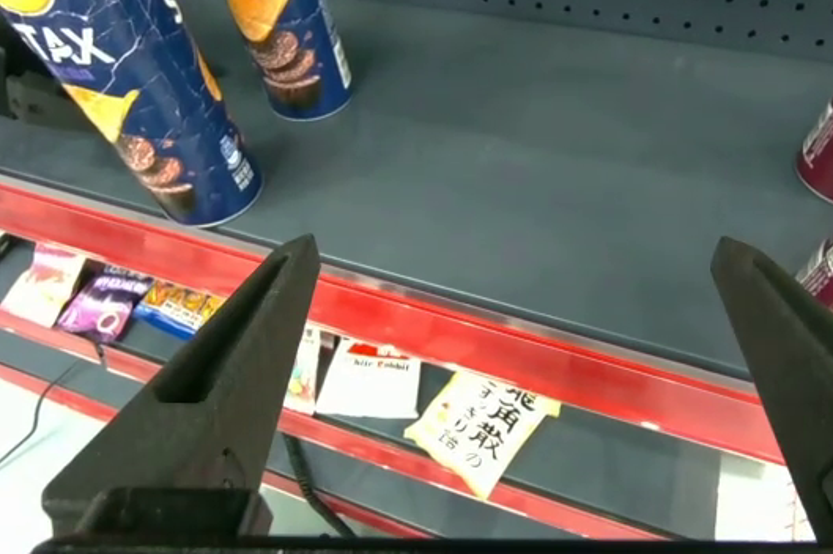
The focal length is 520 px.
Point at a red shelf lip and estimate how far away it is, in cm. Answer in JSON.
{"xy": [641, 389], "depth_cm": 26.6}
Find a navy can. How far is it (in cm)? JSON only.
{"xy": [109, 40], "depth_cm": 22.3}
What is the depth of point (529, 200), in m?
0.327
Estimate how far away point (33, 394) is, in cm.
123.1
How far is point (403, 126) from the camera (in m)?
0.376
